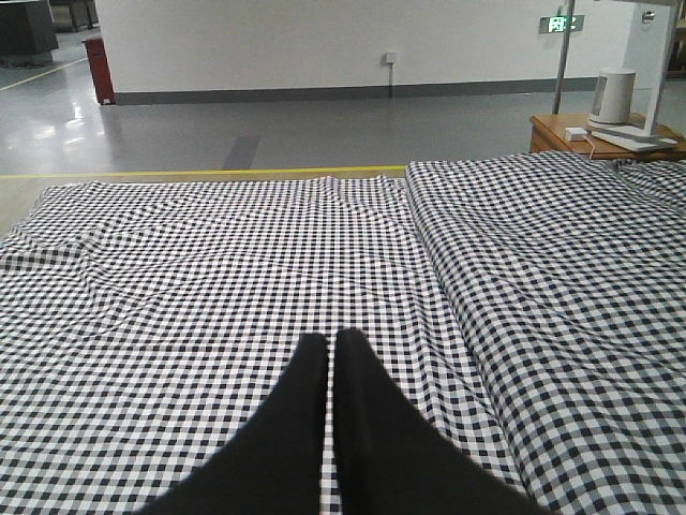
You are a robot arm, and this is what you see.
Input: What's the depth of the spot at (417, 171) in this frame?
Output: 136.2 cm
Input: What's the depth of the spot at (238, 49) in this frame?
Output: 454.3 cm
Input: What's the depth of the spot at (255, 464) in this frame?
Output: 6.8 cm
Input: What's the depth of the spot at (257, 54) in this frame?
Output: 455.5 cm
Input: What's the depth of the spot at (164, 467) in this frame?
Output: 63.6 cm
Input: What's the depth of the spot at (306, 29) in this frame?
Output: 446.0 cm
